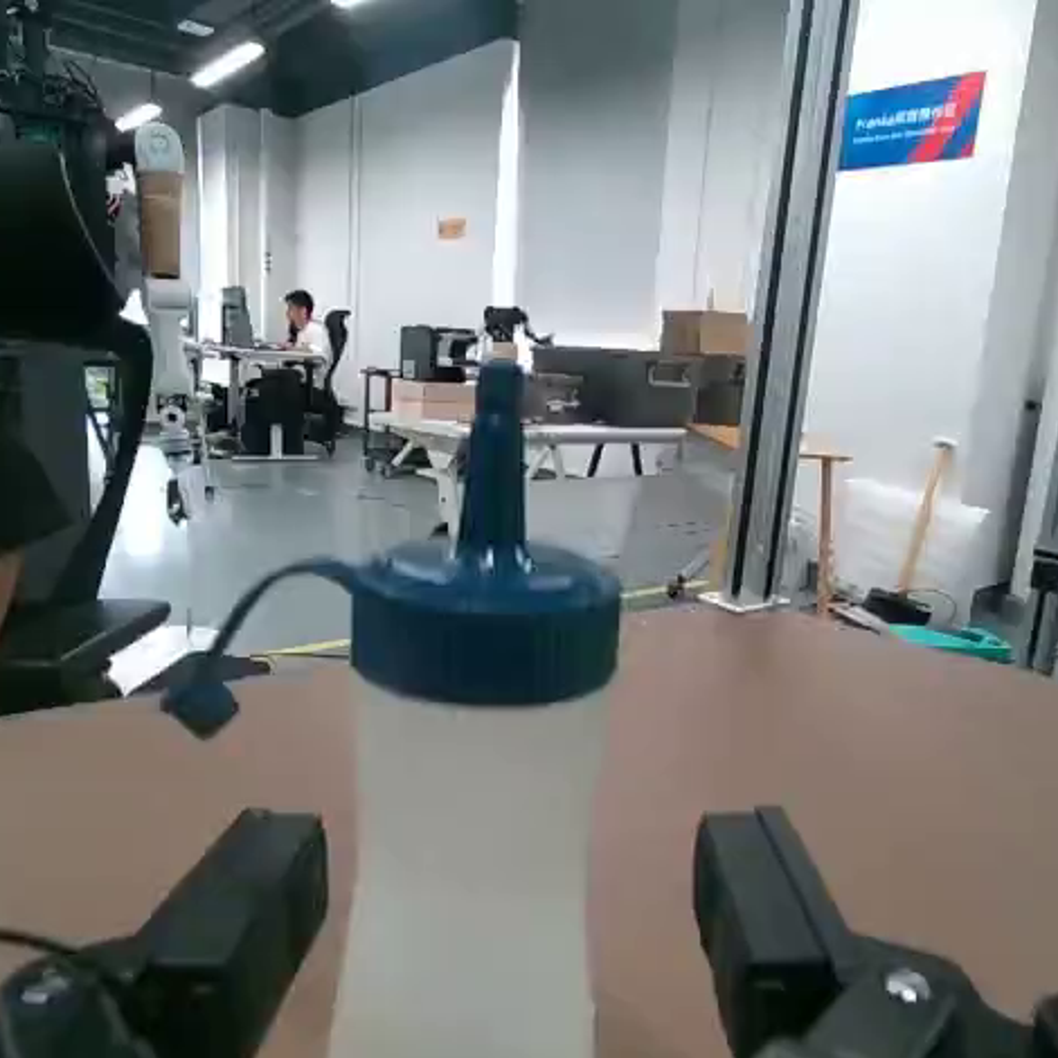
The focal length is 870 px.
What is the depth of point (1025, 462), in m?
3.65
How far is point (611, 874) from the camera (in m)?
0.35
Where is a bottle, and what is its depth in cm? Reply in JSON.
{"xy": [469, 901], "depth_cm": 16.7}
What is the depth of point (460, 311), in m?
6.02
